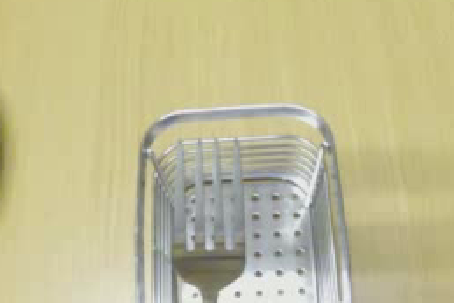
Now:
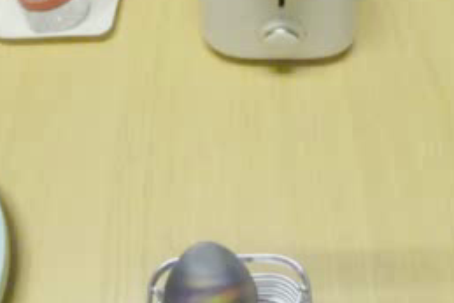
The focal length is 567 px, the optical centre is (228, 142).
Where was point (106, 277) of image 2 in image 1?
[98, 165]
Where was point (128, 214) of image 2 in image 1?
[123, 94]
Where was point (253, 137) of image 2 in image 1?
[259, 10]
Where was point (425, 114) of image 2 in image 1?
out of view
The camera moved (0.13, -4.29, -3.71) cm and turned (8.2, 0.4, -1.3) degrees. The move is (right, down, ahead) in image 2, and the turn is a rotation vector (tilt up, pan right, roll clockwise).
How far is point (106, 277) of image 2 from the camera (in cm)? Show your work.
In image 1: (98, 165)
Lens distortion: too large to triangulate
Estimated depth ≈ 34.9 cm
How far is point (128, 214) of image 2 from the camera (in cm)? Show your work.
In image 1: (123, 94)
Lens distortion: too large to triangulate
Estimated depth ≈ 37.8 cm
